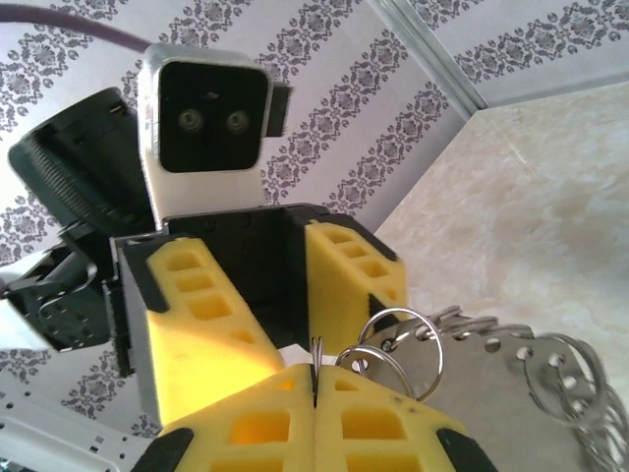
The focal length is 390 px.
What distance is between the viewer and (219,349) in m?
0.094

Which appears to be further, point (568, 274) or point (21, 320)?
point (568, 274)

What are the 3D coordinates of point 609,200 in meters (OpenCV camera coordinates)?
(0.299, -0.041, 0.387)

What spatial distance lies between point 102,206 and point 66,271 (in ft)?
0.231

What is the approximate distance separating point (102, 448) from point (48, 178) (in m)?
0.346

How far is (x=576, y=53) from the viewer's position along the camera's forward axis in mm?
546

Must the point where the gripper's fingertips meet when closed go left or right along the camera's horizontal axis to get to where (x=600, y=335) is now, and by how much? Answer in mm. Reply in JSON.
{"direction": "right", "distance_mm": 230}

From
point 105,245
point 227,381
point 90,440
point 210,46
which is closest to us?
point 227,381

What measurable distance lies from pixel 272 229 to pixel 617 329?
29.9 cm

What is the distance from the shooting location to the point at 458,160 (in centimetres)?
68.2

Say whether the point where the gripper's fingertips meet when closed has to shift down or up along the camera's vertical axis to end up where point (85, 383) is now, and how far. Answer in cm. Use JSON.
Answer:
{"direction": "down", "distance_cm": 23.1}

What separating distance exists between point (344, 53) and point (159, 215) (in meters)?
0.670

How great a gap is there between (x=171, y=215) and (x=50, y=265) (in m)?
0.170

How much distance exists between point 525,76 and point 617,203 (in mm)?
367

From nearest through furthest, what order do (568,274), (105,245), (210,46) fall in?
(105,245) → (568,274) → (210,46)

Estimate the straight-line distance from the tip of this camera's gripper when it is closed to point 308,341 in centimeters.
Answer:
8.1

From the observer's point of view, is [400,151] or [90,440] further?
[400,151]

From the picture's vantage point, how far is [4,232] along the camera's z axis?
0.633 metres

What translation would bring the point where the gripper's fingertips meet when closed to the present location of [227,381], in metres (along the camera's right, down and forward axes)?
(-0.022, 0.000, 0.002)

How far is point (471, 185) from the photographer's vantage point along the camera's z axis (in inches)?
23.60

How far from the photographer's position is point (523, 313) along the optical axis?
1.240ft

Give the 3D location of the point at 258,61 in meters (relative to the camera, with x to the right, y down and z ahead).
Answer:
(-0.099, -0.318, 0.686)

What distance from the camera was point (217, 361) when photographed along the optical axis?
95 millimetres

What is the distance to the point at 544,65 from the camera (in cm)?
60.1

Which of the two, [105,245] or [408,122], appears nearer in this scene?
[105,245]

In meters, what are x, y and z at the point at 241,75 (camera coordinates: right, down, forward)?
(-0.028, -0.062, 0.144)

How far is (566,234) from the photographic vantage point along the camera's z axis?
39.9cm
